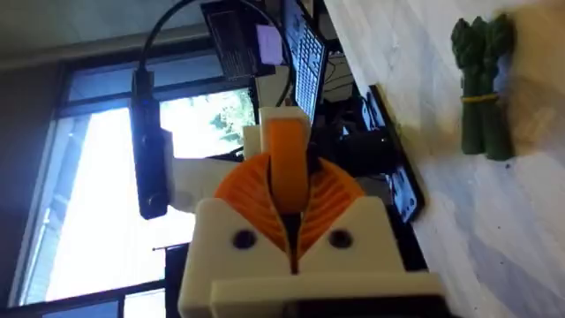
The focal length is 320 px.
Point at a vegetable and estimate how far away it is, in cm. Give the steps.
Location: (481, 88)
Opposite edges: (481, 18), (494, 159)
Apparent span = √((494 − 481)² + (159 − 18)²) = 142 px
Physical span ≈ 10.0 cm
Distance from the camera = focal length × physical span / apparent span = 320 × 10.0 / 142 = 22.5 cm
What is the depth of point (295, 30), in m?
0.98
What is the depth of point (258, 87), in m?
2.67
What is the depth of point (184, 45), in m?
2.92
